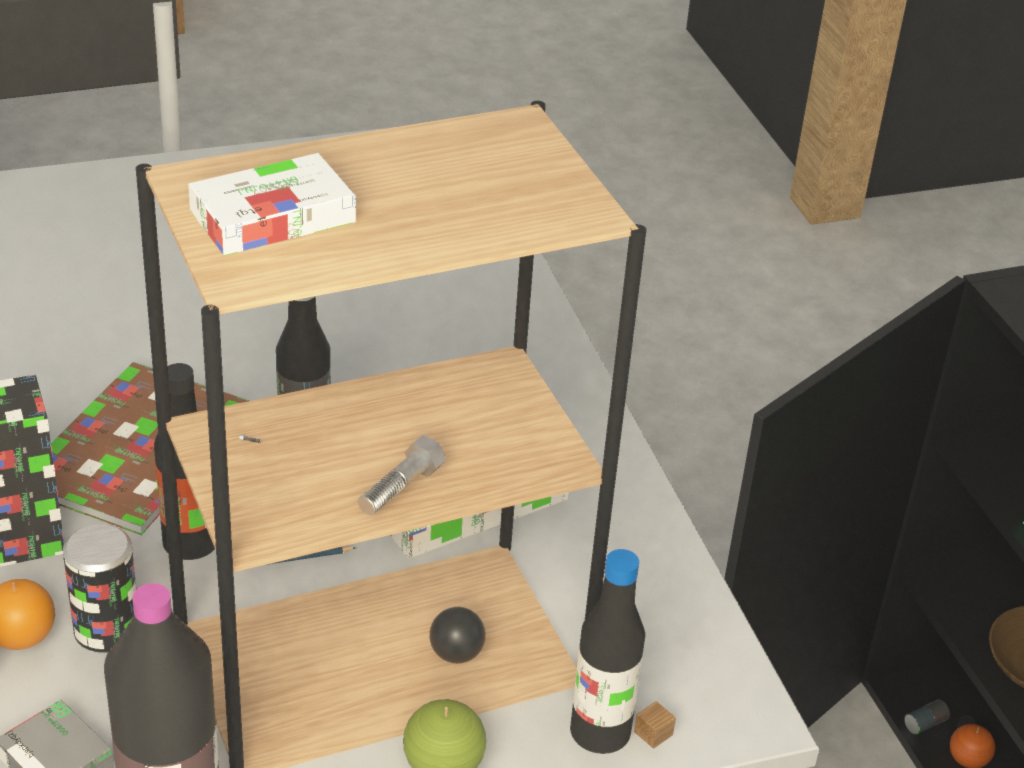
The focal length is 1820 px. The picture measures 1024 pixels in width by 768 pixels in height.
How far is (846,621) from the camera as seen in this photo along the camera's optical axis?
2.646m

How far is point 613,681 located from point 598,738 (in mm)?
82

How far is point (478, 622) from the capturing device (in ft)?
5.954

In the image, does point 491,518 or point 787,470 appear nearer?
point 491,518

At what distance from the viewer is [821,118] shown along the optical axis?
370.9 cm

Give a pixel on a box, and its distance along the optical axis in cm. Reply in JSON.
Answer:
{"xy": [271, 203], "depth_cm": 143.7}

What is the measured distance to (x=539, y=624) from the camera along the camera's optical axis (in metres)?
1.884

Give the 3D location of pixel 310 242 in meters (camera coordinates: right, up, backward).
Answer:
(-0.160, 0.112, -1.445)

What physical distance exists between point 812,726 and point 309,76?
210.9cm

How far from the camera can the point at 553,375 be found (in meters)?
2.218

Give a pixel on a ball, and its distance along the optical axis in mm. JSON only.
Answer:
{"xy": [457, 635], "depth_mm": 1799}

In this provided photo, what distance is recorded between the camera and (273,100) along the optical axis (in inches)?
161.85

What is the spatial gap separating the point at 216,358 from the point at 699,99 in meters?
2.979

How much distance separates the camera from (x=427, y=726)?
5.540ft

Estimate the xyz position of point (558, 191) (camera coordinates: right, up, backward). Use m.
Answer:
(0.039, 0.161, -1.524)

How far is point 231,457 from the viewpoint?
1650 millimetres

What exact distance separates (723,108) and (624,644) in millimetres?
2698

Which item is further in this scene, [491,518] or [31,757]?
[491,518]

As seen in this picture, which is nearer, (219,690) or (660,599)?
(219,690)
